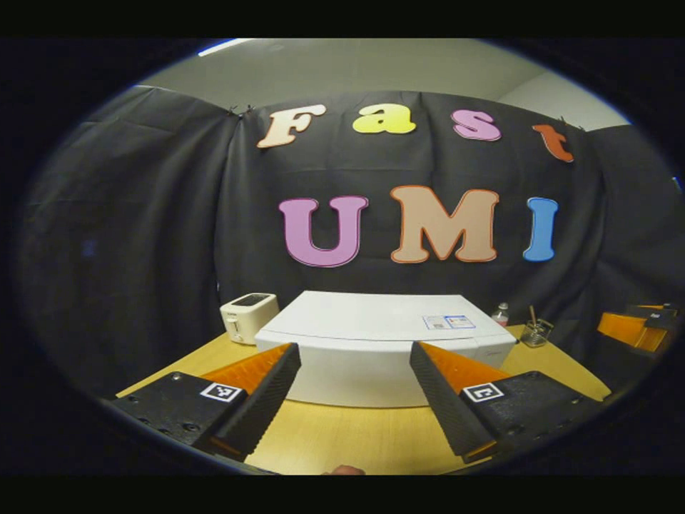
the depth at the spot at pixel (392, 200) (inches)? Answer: Looks like 26.6 inches.
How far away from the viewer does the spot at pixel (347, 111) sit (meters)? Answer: Estimated at 0.698 meters.
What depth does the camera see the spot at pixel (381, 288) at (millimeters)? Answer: Estimated at 700 millimeters.
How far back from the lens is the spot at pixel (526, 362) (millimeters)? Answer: Around 442 millimeters.
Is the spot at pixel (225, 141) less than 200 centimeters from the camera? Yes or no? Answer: Yes
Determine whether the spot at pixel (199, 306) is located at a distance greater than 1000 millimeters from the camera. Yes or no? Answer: No
